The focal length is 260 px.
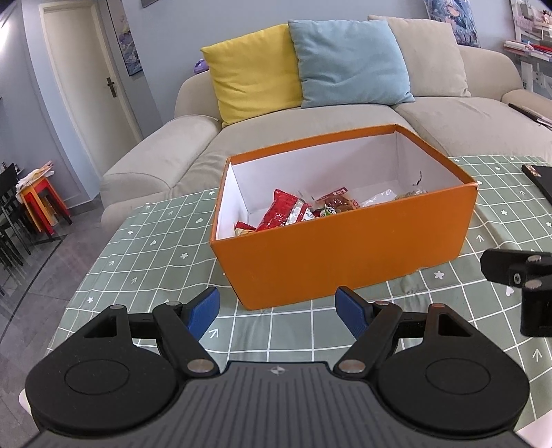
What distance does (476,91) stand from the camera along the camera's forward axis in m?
0.81

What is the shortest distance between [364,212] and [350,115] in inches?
25.50

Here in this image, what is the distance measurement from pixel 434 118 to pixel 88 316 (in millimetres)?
993

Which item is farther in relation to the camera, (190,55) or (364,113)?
(190,55)

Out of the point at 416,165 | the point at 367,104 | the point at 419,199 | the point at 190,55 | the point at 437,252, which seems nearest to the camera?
the point at 419,199

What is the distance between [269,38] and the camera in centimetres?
82.8

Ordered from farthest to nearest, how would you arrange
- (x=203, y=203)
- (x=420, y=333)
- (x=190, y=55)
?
(x=190, y=55)
(x=203, y=203)
(x=420, y=333)

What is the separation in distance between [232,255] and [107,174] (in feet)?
2.37

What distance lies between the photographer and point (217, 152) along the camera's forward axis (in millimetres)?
738

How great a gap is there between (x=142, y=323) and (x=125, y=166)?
0.81 meters

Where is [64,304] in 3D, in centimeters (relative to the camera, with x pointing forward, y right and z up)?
(100.4, -116.8, -40.6)

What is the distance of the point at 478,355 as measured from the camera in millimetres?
51

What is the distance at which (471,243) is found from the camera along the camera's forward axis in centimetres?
28.8

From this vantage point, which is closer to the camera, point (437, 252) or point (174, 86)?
point (437, 252)

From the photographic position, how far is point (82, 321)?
1.091 feet

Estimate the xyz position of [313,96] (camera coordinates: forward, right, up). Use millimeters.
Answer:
(875, 138, 507)

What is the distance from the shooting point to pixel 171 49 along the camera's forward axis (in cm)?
108.4

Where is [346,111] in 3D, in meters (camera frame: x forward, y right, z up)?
(0.785, 0.234, 0.405)

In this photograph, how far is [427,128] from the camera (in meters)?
0.61

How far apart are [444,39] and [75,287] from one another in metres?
2.26

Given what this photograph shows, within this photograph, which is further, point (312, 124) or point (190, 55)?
point (190, 55)

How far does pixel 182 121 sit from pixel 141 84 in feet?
5.70

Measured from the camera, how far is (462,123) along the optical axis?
0.58m
